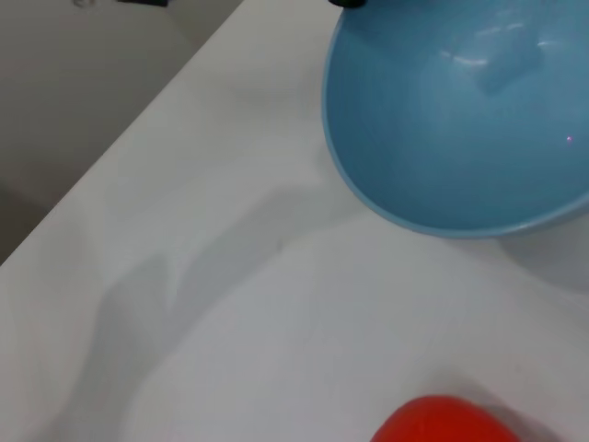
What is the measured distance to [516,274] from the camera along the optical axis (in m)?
0.317

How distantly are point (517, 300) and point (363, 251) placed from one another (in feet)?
0.357

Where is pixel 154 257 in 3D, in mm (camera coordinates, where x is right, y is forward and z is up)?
(-132, 504, -32)

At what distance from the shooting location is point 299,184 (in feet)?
1.478

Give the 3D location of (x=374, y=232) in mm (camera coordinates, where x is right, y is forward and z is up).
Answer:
(51, 386, -7)

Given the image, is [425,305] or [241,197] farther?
[241,197]

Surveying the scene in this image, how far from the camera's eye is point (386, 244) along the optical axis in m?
0.376

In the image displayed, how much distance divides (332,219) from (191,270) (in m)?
0.134

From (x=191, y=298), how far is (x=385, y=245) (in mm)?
169

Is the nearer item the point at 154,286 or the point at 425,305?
the point at 425,305

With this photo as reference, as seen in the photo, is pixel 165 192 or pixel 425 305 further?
pixel 165 192

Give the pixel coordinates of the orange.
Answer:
(442, 423)

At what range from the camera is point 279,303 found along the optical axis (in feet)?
1.305

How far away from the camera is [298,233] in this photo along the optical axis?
42.4cm

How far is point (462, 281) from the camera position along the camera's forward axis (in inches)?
13.11

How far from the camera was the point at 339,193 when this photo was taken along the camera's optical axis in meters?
0.421

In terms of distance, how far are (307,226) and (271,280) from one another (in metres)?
0.049

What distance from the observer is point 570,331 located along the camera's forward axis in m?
0.286

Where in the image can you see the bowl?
(460,121)
